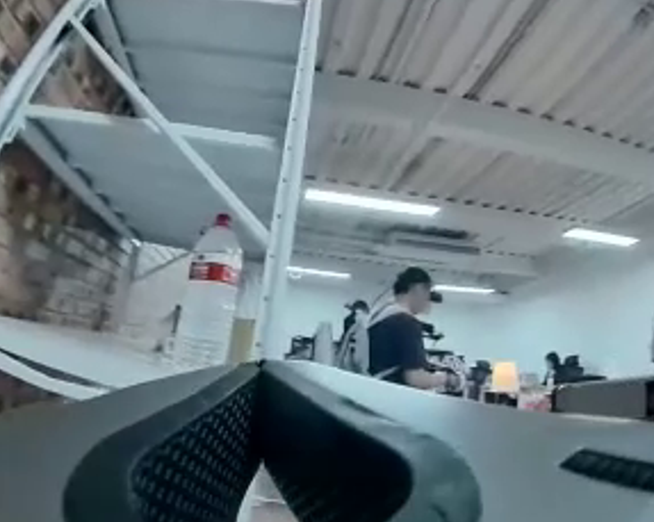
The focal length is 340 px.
(1) Not the pixel distance, the real one: how far is the surface at (x=117, y=153) from the red-labelled bottle near (x=213, y=286)? Use m. Roughly is fine. Tell me briefly.
Solution: It comes to 0.4 m.
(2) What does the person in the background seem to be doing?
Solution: Working at a table
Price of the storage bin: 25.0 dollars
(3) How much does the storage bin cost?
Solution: The storage bin costs 25.0 dollars.
(4) Does the gap between the lens and the surface at (x=504, y=181) exceed 1 m?
Solution: yes
(5) Determine the distance from the surface at (x=504, y=181) to the surface at (x=413, y=23). Use m. Roughly is fine. Tell me briefly.
Solution: roughly 2.4 m
(6) Depth reading at the red-labelled bottle near (x=213, y=286)? Use m. Roughly is fine. Tell me briefly.
Solution: 0.7 m from the camera.
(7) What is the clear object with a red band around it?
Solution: A plastic bottle
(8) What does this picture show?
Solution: A low, tilted view from a gripper of a bright room with a metal shelving unit, a clear bottle, and a person in dark clothing standing in the background.
